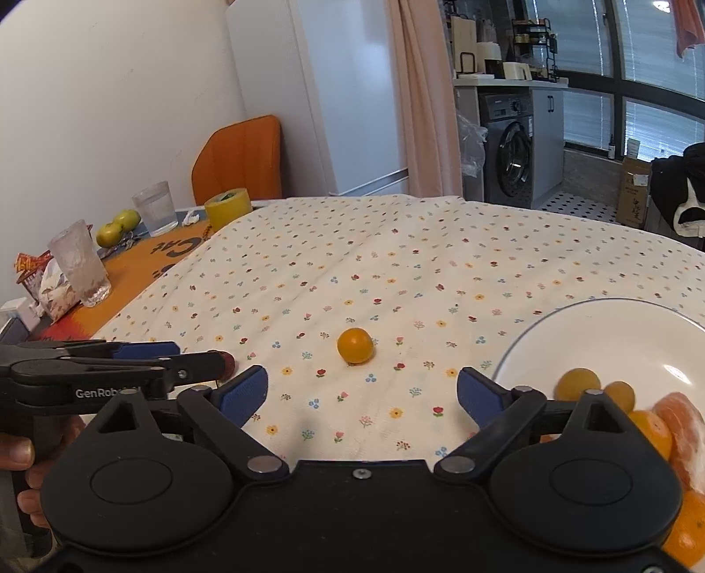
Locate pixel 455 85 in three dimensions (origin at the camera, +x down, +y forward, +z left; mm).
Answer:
(-922, 1216, -412)

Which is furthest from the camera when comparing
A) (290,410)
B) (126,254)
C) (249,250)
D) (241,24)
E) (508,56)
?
(508,56)

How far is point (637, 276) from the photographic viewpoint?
248 millimetres

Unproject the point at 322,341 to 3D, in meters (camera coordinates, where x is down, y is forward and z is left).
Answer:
(0.039, 0.256, 0.032)

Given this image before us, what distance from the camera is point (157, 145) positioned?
39.11 inches

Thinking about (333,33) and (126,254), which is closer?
(126,254)

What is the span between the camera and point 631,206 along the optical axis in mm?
1590

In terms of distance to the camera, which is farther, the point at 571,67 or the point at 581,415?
the point at 571,67

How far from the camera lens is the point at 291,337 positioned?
0.266 metres

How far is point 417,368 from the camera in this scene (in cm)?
21.9

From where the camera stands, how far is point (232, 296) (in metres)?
0.332

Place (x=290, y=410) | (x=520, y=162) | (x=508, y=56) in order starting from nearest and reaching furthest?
(x=290, y=410) < (x=520, y=162) < (x=508, y=56)

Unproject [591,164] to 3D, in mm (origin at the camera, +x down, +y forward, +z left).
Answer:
(-974, 1920, -1743)

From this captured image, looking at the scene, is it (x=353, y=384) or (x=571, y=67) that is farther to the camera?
(x=571, y=67)

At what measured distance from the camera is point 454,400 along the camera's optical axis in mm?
193

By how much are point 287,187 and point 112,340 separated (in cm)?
95.8

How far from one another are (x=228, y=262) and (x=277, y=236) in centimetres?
7.8

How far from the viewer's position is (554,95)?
5.617ft

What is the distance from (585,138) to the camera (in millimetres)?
1943

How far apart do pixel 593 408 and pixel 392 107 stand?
45.39 inches

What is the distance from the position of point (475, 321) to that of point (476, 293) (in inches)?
1.48

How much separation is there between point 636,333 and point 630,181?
2.215 metres

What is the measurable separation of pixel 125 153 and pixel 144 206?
66.2 cm
